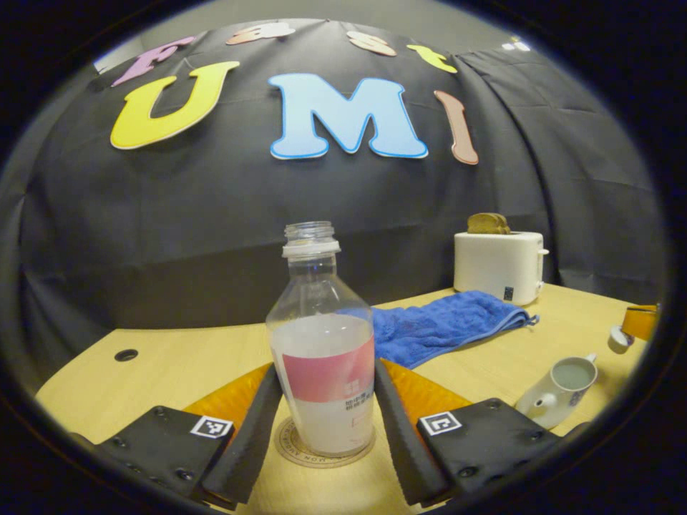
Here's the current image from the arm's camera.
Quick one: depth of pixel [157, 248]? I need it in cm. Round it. Pixel [157, 248] sits about 37 cm away.
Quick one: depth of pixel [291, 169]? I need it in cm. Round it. Pixel [291, 169] sits about 43 cm away.
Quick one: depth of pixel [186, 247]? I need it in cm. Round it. Pixel [186, 247] sits about 39 cm away.
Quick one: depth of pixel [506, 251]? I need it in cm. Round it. Pixel [506, 251] sits about 40 cm away.
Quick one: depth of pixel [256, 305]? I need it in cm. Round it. Pixel [256, 305] sits about 45 cm away.
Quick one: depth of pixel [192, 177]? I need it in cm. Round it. Pixel [192, 177] sits about 38 cm away.
